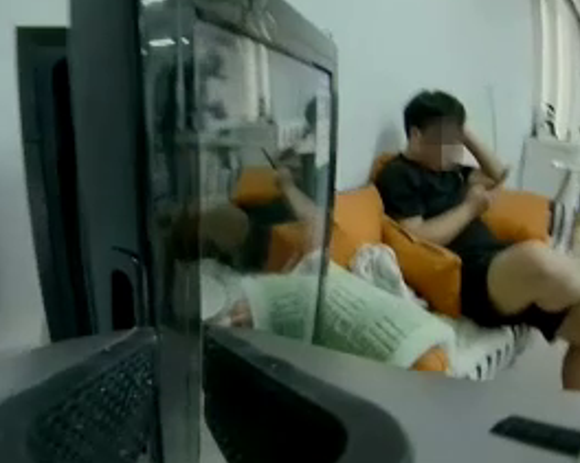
Depth of the point at column 9, row 328 from the viewer?
(A) 1.07 metres
(B) 0.63 metres
=> (B) 0.63 metres
How far off is the point at column 425, row 104 from whoever took this picture?
(A) 1.22 metres
(B) 0.87 metres
=> (A) 1.22 metres
Can you tell how far the point at column 455, row 27 is from the camera?
(A) 1.61 metres
(B) 0.74 metres
(C) 3.47 metres
(D) 0.34 metres
=> (A) 1.61 metres
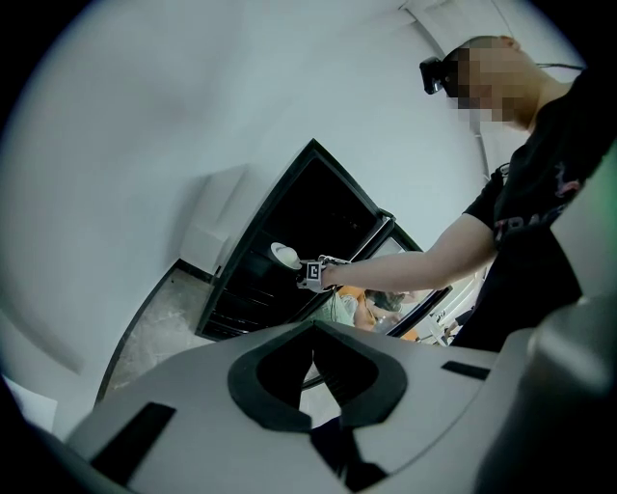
Depth of the point at column 197, row 149 from the viewer?
(A) 0.39 metres
(B) 1.19 metres
(C) 0.68 metres
(D) 0.22 metres
=> (A) 0.39 metres
How far off is the point at column 186, row 340 from whoever took this picture?
(A) 1.08 metres
(B) 0.27 metres
(C) 0.54 metres
=> (C) 0.54 metres
Can you tell how far the point at column 221, row 224 is from the camera?
(A) 0.30 metres
(B) 0.49 metres
(C) 0.80 metres
=> (C) 0.80 metres
